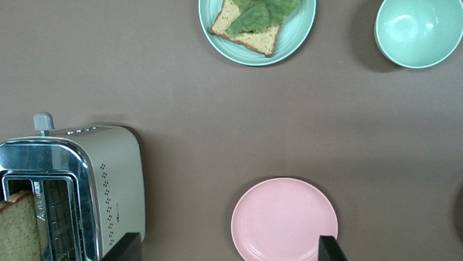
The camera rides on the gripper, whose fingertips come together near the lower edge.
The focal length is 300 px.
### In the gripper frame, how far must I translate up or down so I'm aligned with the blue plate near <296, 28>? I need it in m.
Up: 0.219 m

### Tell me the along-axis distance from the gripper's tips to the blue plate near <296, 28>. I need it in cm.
37.1 cm

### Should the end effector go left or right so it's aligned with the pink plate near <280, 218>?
Right

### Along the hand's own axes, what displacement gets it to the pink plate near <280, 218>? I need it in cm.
Right: 7.0 cm, down: 12.7 cm, forward: 40.2 cm

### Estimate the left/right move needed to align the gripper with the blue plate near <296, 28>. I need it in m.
Right: 0.090 m

